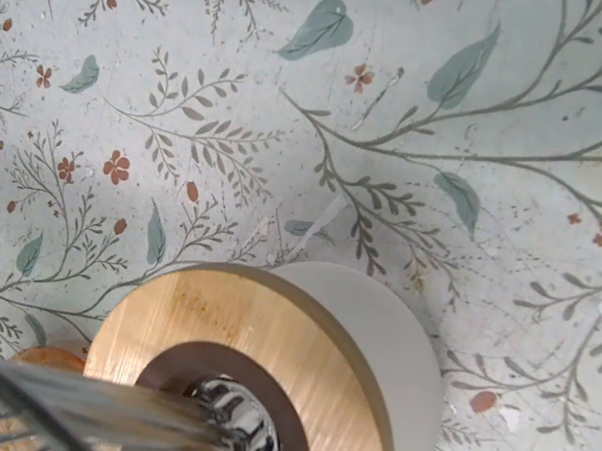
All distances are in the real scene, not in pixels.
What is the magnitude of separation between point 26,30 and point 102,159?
0.08m

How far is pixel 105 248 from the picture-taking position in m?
0.27

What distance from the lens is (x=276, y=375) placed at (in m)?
0.13

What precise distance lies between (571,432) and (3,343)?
313mm

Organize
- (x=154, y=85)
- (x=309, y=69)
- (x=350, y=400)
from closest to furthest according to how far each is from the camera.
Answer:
(x=350, y=400)
(x=309, y=69)
(x=154, y=85)

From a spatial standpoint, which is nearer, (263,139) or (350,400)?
(350,400)

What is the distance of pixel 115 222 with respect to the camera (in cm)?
26.3

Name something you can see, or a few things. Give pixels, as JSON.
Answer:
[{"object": "white mug", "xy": [399, 363]}]

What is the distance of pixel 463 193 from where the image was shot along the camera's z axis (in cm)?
20.6

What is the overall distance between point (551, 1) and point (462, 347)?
0.406 ft

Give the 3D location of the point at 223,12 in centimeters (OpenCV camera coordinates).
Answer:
(-3.7, -9.1, 23.6)

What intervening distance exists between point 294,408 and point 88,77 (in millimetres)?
213

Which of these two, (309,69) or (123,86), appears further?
(123,86)

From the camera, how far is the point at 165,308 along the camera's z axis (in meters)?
0.14

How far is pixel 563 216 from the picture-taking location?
0.20 m

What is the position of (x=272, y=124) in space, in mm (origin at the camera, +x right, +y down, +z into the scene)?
(-15, -42, 231)

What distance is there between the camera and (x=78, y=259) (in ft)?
0.90

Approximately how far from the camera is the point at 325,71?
0.22 m
